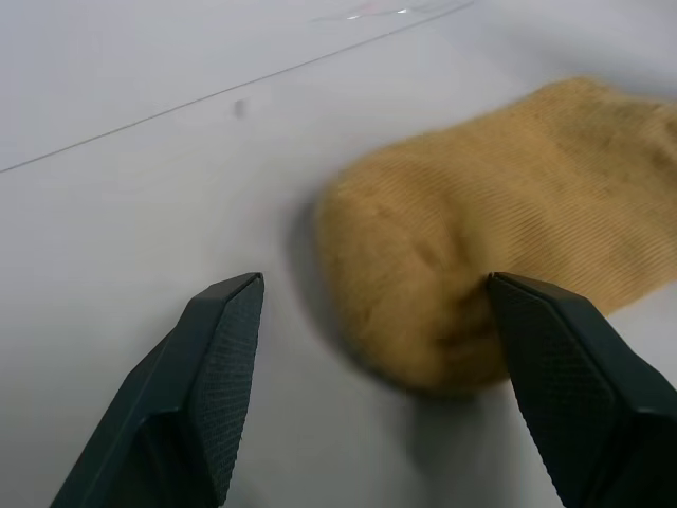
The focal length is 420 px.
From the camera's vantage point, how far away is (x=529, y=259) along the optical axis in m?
0.107

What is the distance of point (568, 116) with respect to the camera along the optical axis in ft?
0.503

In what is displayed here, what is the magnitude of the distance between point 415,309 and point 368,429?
0.028m

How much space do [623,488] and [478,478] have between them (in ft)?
0.103

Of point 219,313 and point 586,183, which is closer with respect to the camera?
point 219,313

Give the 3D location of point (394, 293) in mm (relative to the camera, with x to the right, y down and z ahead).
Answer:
(12, 8, 93)

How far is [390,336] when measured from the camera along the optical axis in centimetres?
9.2

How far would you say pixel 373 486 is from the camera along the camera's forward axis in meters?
0.084

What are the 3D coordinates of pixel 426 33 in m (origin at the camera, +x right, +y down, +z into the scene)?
(0.041, -0.107, 0.199)

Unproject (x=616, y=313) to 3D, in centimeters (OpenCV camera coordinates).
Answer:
(8.0, 1.7, 12.1)

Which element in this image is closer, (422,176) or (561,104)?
(422,176)

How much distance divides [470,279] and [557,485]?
0.149 feet

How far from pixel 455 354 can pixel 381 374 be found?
0.018m

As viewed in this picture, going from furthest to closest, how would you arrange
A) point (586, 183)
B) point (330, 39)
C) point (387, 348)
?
point (330, 39) → point (586, 183) → point (387, 348)

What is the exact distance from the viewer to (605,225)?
11.9 cm

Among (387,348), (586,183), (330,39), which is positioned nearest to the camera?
(387,348)

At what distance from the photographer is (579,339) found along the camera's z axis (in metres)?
0.067

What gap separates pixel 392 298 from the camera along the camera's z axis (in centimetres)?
9.3

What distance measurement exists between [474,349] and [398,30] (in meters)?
0.165

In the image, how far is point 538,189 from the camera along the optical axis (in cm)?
12.3

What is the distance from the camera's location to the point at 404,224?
0.339ft
